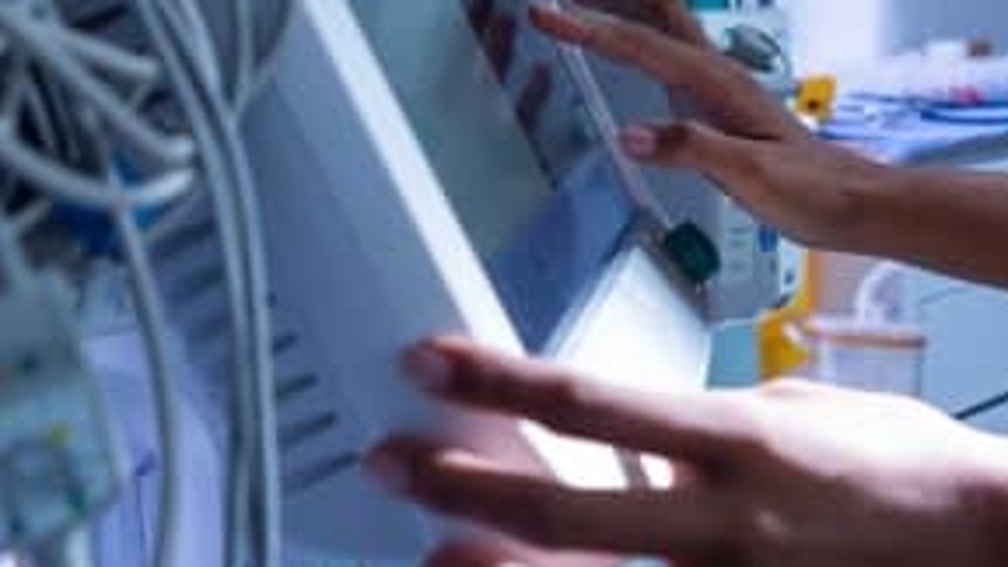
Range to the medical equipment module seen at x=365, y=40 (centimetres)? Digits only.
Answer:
68.5
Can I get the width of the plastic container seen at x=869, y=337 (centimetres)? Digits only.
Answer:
7.4
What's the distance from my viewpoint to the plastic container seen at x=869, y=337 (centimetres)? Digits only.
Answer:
128.6
